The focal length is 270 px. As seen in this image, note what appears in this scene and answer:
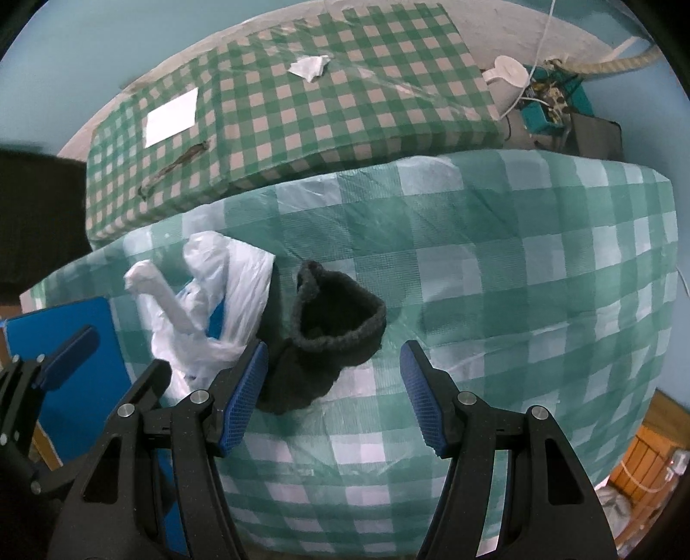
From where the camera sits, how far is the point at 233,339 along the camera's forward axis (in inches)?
4.95

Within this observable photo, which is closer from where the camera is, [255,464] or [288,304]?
[288,304]

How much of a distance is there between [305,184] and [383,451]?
18.1 cm

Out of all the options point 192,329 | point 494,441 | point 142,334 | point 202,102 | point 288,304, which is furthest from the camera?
point 202,102

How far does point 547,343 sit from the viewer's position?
13.0 cm

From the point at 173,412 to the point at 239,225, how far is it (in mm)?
111

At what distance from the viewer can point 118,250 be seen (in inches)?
6.51

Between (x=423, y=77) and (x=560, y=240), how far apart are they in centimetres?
48.4

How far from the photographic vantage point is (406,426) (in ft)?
0.493

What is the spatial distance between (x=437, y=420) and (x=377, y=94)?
0.546 metres

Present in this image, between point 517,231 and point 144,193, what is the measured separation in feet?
2.293

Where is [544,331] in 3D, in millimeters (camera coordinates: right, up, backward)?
(137, -34, -130)

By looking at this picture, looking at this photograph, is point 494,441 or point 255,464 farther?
point 255,464

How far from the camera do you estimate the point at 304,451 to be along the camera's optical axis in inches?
6.40

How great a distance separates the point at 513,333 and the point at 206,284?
172 millimetres

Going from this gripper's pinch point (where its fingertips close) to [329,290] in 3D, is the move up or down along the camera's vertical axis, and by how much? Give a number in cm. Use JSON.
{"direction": "up", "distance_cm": 3.1}

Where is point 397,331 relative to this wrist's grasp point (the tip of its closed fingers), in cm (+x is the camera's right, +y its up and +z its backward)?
(3.5, 0.7, -1.5)

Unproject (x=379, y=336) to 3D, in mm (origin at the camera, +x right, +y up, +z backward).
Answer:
(21, -27, -119)

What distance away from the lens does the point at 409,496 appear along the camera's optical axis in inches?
6.20

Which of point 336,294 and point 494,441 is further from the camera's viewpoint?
point 336,294

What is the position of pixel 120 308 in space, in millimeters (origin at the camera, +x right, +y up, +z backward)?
(-183, -26, -173)

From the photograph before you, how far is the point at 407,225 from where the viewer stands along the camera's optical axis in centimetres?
13.6

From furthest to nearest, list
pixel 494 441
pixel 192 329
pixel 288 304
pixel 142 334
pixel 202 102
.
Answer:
pixel 202 102 > pixel 142 334 > pixel 288 304 > pixel 192 329 > pixel 494 441

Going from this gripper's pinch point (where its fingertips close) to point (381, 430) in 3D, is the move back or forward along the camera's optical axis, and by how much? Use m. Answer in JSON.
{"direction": "forward", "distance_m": 0.024}

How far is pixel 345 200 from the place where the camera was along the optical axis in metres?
0.139

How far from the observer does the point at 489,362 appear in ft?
0.453

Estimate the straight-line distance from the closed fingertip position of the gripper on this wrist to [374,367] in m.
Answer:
0.033
